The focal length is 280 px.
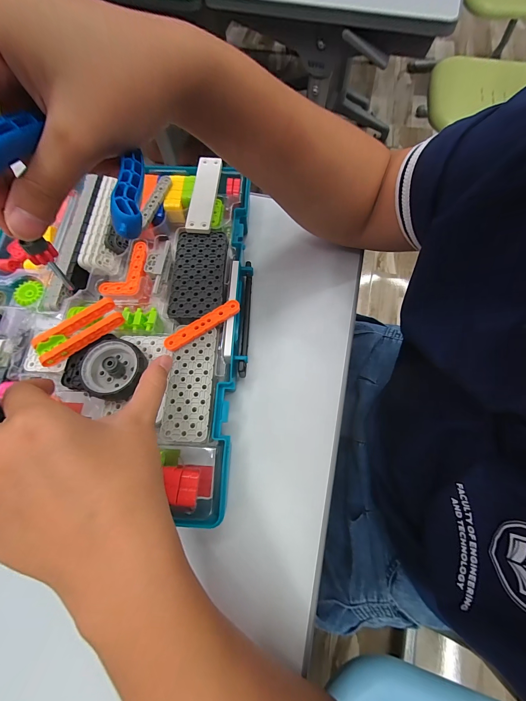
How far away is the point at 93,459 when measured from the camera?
13.9 cm

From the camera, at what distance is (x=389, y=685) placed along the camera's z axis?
1.310 feet

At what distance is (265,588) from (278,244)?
34.1 cm

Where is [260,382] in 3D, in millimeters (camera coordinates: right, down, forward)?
(-3, 31, 274)

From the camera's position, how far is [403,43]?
21.26 inches

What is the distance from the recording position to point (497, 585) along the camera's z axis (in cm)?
17.0

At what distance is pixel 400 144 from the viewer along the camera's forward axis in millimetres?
1207

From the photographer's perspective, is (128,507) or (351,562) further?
(351,562)

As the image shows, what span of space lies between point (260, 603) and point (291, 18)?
890 mm

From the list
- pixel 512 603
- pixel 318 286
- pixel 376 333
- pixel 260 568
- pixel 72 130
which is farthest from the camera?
pixel 376 333

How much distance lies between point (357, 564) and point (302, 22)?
36.06 inches

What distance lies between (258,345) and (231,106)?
188 millimetres

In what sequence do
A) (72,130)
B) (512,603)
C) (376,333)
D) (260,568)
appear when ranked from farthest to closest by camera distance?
(376,333) → (260,568) → (512,603) → (72,130)

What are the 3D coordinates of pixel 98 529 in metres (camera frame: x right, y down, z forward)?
(-0.076, 0.083, 0.128)

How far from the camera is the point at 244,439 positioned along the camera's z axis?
259 mm

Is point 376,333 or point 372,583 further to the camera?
point 376,333

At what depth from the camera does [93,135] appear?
0.127 metres

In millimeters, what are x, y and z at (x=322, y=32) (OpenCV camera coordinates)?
(116, -625, 544)

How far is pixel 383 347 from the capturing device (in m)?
0.433

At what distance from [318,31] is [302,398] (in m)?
0.731

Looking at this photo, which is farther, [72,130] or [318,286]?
[318,286]

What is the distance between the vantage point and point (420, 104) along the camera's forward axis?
118.8cm

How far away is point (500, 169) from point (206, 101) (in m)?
0.177
